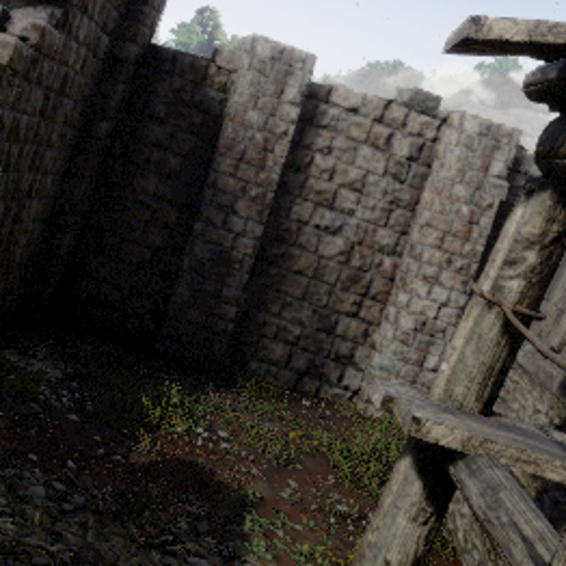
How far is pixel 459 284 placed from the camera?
14.7 meters

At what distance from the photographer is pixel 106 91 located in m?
11.4

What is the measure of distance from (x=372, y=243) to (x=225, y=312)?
326 cm

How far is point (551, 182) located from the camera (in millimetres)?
5212

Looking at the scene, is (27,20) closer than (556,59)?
No

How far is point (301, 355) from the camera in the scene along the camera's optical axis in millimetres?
14698

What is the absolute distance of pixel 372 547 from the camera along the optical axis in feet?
19.2

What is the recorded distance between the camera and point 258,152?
13.0 meters

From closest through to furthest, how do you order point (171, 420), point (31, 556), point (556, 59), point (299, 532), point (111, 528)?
point (556, 59)
point (31, 556)
point (111, 528)
point (299, 532)
point (171, 420)

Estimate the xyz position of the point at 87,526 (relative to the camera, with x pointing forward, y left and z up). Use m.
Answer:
(7.21, 2.00, -2.39)

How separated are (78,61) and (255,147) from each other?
4133 mm

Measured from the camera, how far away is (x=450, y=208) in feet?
46.6

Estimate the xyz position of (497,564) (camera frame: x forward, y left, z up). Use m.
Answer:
(9.14, -2.28, -3.04)

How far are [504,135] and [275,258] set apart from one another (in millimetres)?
4966

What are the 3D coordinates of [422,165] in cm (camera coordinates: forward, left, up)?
(1428, -267, 241)

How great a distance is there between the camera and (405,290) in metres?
14.4

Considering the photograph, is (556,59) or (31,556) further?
(31,556)

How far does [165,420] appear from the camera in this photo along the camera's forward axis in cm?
1051

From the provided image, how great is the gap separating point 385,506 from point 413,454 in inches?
18.8

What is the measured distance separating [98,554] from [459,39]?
218 inches

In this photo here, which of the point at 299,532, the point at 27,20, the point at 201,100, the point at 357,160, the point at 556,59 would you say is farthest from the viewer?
the point at 357,160

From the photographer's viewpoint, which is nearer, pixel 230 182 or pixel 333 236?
pixel 230 182

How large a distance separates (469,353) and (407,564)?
1.62m
